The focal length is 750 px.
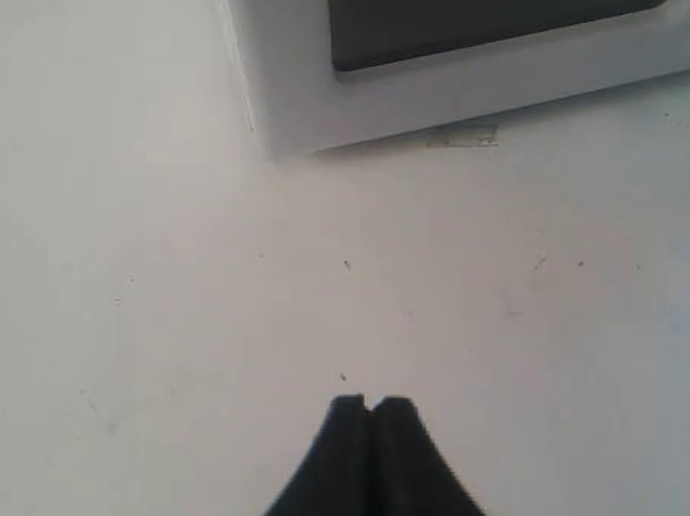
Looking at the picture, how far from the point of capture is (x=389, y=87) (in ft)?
1.56

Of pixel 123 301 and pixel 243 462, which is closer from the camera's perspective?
pixel 243 462

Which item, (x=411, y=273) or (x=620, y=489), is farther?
(x=411, y=273)

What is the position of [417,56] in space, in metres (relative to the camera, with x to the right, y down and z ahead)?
(0.045, -0.127, 0.468)

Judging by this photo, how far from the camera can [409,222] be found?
1.637ft

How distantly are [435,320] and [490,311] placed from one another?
1.37 inches

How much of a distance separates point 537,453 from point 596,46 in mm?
274

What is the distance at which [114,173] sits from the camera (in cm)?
52.5

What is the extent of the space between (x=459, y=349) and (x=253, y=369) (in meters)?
0.12

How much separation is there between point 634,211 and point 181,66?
1.158ft

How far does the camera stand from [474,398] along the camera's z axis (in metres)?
0.43

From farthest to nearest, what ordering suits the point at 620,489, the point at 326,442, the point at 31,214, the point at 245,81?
the point at 31,214
the point at 245,81
the point at 620,489
the point at 326,442

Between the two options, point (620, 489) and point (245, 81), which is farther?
point (245, 81)

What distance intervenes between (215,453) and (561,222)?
26.6 cm

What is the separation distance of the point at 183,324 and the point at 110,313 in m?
0.05

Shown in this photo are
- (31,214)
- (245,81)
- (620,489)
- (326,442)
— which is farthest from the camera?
(31,214)

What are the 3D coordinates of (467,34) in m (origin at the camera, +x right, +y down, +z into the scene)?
(0.076, -0.140, 0.465)

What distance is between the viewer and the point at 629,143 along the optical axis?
0.54 m

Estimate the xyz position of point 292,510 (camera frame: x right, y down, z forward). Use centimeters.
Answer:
(-0.6, 2.8, 8.4)

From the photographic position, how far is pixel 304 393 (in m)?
0.43

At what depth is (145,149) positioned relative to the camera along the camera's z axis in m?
0.54

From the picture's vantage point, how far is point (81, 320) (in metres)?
0.46

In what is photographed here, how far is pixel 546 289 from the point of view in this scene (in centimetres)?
46.7
